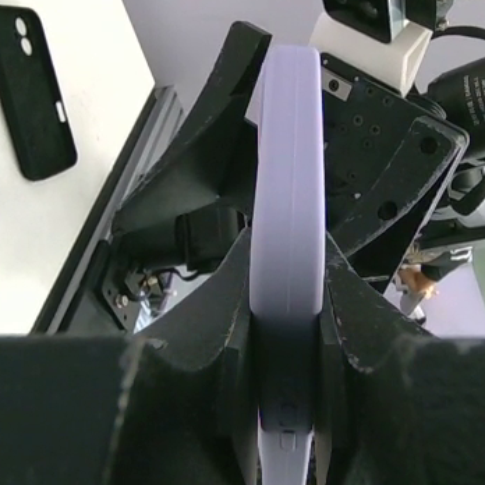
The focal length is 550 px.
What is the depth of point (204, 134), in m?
0.27
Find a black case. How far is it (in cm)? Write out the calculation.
Location: (27, 82)
Edges: (4, 5), (52, 174)
Apparent span = √((52 - 4)² + (174 - 5)²) = 176 px
Actual span ≈ 14.9 cm
Depth = focal length · actual span / apparent span = 550 · 14.9 / 176 = 46.6 cm
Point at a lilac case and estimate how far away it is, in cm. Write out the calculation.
Location: (286, 283)
Edges: (249, 272), (323, 274)
Apparent span = √((323 - 249)² + (274 - 272)²) = 74 px
Actual span ≈ 1.2 cm
Depth = focal length · actual span / apparent span = 550 · 1.2 / 74 = 8.9 cm
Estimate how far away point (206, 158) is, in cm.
28.1
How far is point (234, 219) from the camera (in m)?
0.59
